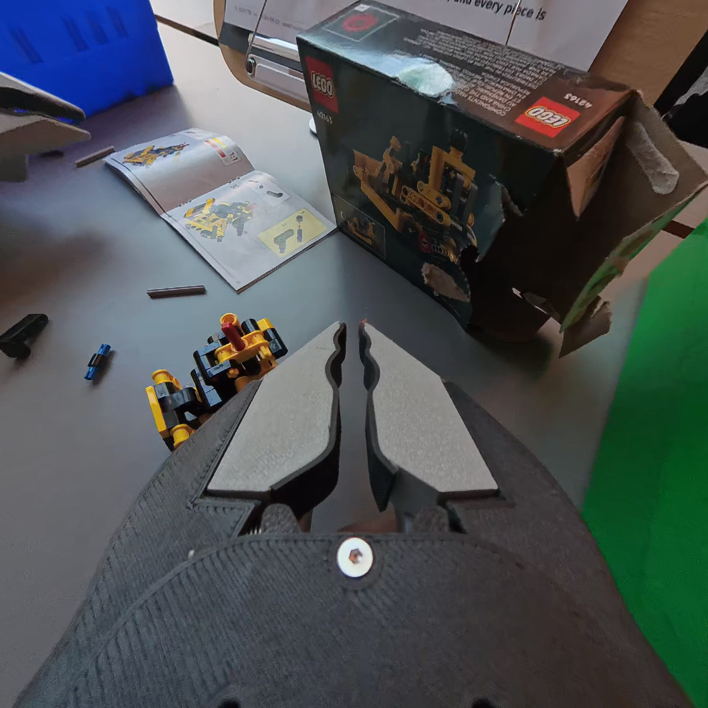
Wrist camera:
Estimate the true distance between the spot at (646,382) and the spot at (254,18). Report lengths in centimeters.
About 37.4 centimeters apart.
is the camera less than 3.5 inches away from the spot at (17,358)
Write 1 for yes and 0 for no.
0
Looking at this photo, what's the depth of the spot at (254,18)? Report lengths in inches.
Roughly 9.4 inches from the viewpoint.
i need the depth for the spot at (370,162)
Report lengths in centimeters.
Maybe 16.7 centimeters.
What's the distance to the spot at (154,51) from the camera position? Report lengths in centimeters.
35.5 centimeters.
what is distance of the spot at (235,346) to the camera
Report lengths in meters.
About 0.130 meters from the camera.
